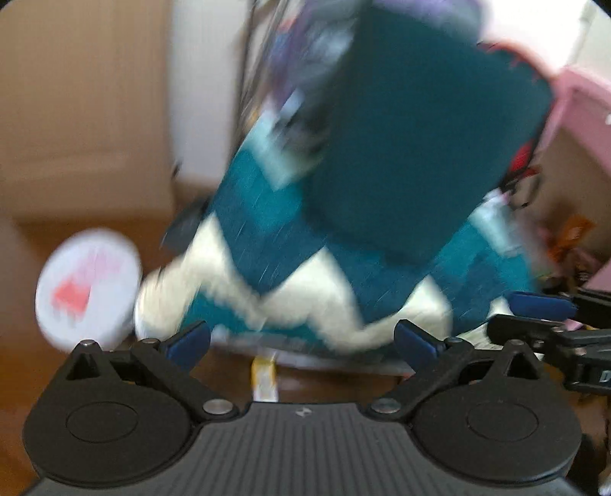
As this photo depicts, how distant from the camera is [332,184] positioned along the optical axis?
32.6 cm

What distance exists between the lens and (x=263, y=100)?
58.3 centimetres

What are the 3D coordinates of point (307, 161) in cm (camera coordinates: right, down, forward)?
(1.1, -16.2, 48.6)

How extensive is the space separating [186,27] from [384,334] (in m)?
0.784

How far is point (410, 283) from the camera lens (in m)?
0.362

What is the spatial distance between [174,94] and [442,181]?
2.370ft

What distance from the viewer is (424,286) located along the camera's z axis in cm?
36.5

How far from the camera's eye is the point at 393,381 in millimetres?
657

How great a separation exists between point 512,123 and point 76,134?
922 millimetres

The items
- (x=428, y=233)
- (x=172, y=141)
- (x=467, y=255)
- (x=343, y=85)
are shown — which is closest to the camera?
(x=343, y=85)

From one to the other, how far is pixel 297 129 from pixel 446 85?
341mm

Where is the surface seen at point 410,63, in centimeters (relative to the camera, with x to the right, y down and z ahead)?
(9.1, -15.8, 18.6)

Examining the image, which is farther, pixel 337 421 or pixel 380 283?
pixel 380 283

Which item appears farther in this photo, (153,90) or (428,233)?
(153,90)

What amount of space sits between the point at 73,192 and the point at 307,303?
2.856ft

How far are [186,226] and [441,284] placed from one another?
0.721 metres

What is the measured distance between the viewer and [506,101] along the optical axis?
0.574 ft

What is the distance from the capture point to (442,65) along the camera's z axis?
17.6 cm

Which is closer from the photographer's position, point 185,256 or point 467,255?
point 185,256

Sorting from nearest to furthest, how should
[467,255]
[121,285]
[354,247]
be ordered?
[354,247], [467,255], [121,285]

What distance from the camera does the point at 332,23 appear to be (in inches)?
13.16

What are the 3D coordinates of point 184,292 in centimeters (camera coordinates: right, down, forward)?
(-15.1, 5.0, 34.9)

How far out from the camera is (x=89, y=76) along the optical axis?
44.7 cm
